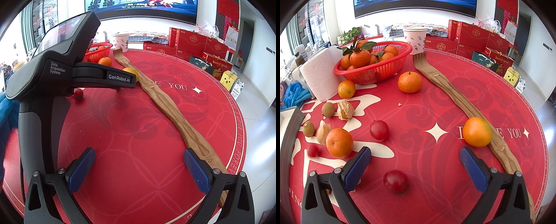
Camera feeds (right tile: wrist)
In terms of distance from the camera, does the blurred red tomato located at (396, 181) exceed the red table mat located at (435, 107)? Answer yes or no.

No.

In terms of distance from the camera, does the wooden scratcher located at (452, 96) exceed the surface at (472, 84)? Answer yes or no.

No.

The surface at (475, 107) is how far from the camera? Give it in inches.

5.6 inches.

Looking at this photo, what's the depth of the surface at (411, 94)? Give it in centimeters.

That's 16.9 centimeters.

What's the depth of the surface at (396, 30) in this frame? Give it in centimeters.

Somewhere near 99.7 centimeters.

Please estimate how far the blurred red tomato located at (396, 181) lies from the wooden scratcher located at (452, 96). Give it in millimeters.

Roughly 140 millimeters.

